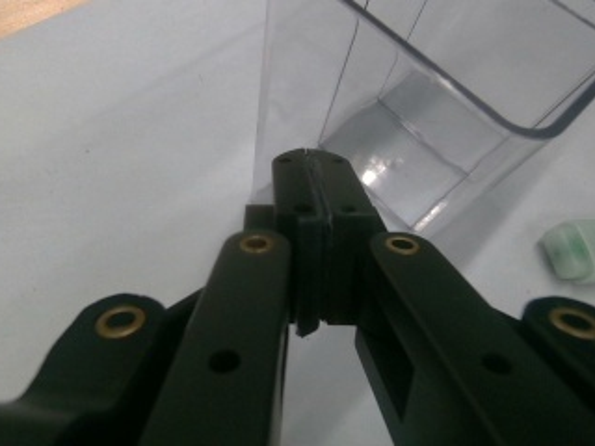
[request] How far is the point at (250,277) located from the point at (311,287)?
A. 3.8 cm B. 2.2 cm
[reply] B
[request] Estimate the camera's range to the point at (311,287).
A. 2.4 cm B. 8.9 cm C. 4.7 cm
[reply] B
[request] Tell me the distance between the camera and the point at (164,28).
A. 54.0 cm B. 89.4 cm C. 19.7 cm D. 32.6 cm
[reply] C
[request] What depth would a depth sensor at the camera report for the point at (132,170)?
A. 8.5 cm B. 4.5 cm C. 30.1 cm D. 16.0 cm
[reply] D
